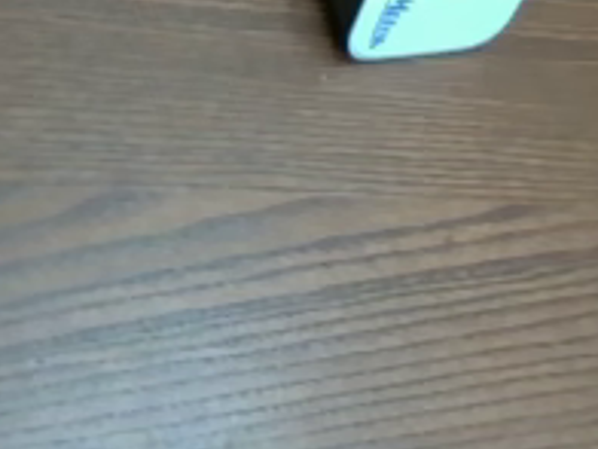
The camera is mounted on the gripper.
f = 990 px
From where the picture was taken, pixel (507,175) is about 46.5 cm away.
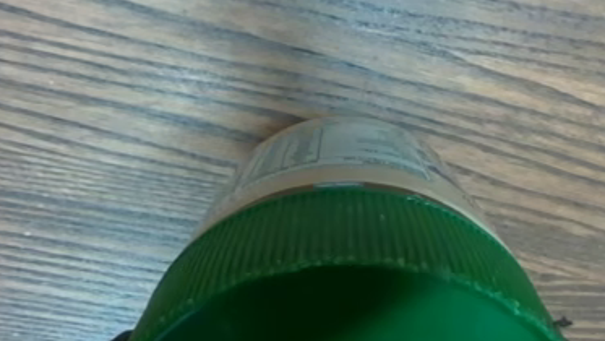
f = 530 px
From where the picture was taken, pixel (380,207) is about 7.1 cm away.
